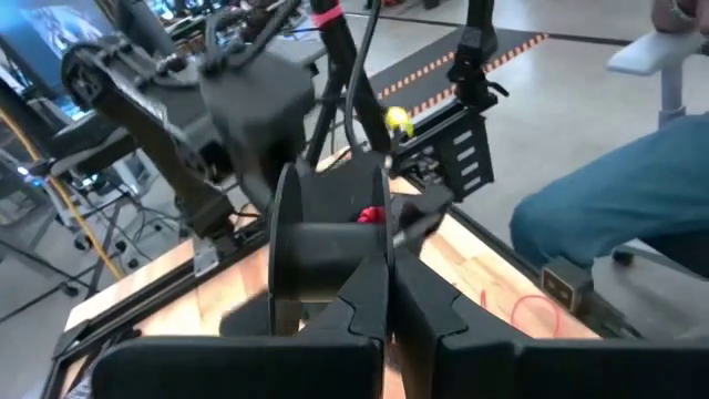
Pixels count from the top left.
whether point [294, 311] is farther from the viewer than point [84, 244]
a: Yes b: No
b: No
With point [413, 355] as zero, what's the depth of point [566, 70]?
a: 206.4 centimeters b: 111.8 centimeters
a: 206.4 centimeters
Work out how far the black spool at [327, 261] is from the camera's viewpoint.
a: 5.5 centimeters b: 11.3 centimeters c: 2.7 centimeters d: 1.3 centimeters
b: 11.3 centimeters
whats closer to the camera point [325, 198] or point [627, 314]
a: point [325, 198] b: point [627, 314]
a: point [325, 198]
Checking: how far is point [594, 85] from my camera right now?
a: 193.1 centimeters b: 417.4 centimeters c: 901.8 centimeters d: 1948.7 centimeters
a: 193.1 centimeters
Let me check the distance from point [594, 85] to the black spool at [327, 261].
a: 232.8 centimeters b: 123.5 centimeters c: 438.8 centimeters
a: 232.8 centimeters
